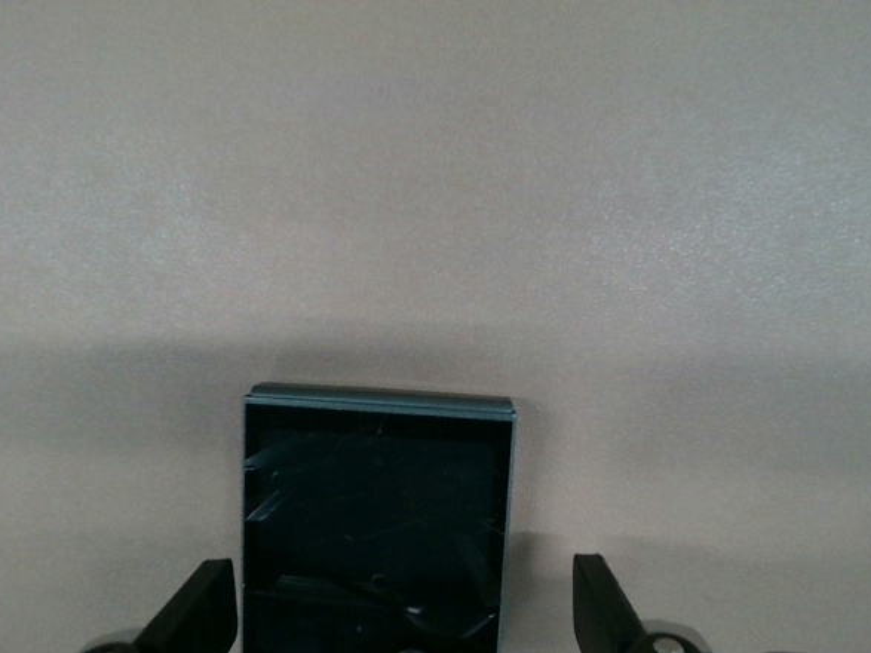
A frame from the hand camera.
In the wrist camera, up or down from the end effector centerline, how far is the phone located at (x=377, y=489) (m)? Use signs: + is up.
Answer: 0.028
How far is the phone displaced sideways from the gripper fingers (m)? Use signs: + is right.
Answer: -0.006
